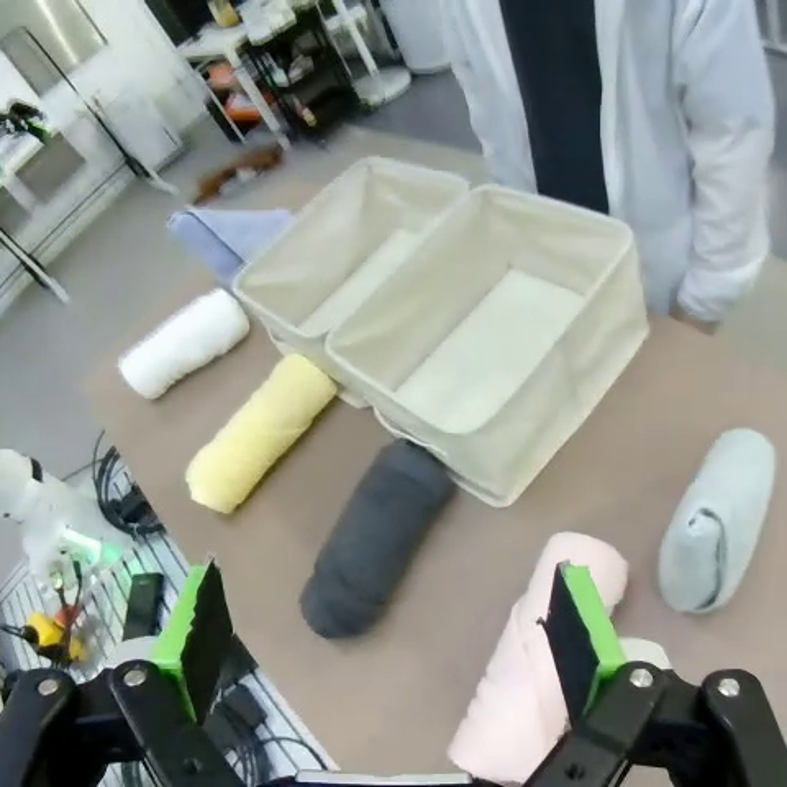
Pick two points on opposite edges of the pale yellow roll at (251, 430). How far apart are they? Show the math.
Real size ~ 7.4 cm
Edges: (235, 415), (280, 456)
Apparent size = sqrt((280 - 235)**2 + (456 - 415)**2) = 61 px
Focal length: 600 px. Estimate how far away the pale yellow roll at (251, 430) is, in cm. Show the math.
Depth = focal length * real size / apparent size = 600 * 7.4 / 61 = 72.8 cm
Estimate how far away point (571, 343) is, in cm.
51.3
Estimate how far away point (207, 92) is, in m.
3.273
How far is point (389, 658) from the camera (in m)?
0.550
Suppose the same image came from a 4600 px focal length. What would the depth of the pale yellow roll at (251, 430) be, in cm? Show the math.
Depth = focal length * real size / apparent size = 4600 * 7.4 / 61 = 558.0 cm
